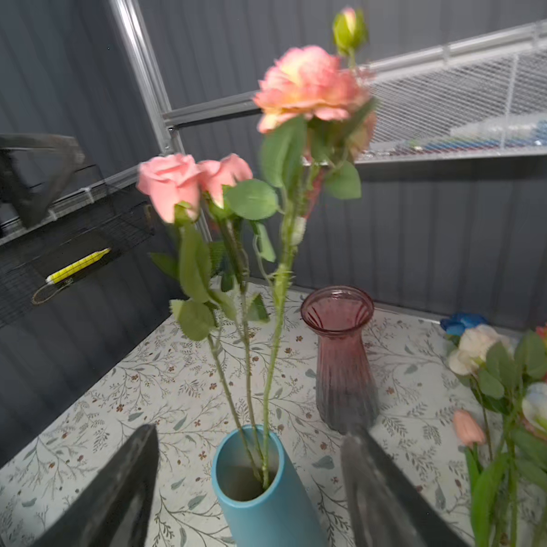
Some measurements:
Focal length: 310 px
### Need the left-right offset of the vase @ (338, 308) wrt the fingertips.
Should be 13.4cm to the right.

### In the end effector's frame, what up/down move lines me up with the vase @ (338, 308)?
The up/down move of the end effector in its own frame that lines it up with the vase @ (338, 308) is 17.0cm down.

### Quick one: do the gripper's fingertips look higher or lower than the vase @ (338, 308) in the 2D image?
The gripper's fingertips are lower in the 2D image.

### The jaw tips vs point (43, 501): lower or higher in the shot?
The jaw tips are higher in the shot.

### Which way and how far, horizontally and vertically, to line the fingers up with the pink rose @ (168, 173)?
6.8cm to the left and 3.6cm up, then it's aligned.

